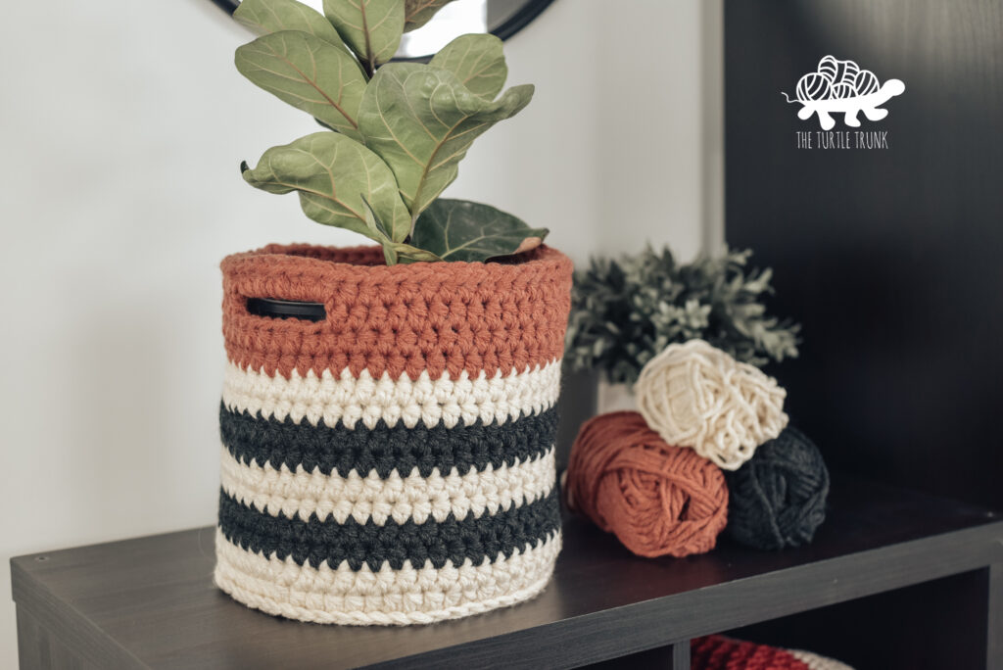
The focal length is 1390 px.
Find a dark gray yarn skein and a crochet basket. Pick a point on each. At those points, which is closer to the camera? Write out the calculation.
Dark gray yarn skein: pixel (779, 494), depth ~ 115.1 cm
Crochet basket: pixel (389, 435), depth ~ 98.4 cm
Depths: 98.4 < 115.1
Closer: crochet basket
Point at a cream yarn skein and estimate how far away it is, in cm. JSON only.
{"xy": [710, 403], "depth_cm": 114.8}
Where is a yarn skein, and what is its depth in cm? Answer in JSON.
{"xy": [645, 488], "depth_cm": 114.8}
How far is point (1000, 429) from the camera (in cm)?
123.1
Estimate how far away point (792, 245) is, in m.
1.42
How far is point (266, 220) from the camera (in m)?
1.27
